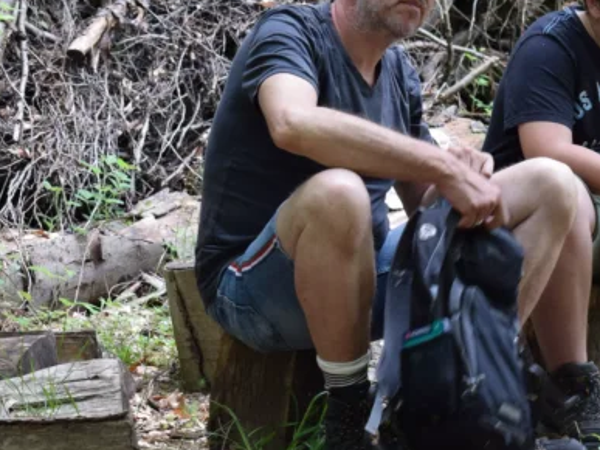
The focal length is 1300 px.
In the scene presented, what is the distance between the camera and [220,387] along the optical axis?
352cm

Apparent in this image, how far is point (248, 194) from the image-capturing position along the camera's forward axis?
337 cm

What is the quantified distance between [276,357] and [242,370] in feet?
0.32

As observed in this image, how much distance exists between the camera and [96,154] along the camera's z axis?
5.67m

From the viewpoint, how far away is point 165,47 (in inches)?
242

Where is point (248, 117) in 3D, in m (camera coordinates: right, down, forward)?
(-0.13, -0.27, 3.29)

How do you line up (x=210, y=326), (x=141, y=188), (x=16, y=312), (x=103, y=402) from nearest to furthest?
(x=103, y=402)
(x=210, y=326)
(x=16, y=312)
(x=141, y=188)

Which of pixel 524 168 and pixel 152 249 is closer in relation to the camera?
pixel 524 168

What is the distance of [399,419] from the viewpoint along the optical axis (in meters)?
3.20

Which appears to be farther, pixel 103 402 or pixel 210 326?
pixel 210 326

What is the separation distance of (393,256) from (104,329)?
1614 millimetres

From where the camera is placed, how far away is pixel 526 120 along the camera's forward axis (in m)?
3.67

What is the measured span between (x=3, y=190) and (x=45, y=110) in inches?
15.2

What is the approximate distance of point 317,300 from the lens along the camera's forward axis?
3.11 m

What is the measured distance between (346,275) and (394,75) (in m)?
0.71

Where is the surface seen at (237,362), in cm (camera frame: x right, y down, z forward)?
(-16, 36, 347)

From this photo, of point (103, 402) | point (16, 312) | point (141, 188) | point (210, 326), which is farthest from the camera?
point (141, 188)

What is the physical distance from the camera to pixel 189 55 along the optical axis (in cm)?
617

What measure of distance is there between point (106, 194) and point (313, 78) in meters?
2.50

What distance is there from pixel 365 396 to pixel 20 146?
2.78 meters

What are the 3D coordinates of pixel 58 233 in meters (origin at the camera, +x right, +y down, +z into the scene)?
(-0.95, 0.03, 5.28)

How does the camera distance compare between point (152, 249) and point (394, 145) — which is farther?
point (152, 249)

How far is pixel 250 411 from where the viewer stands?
3.50 meters
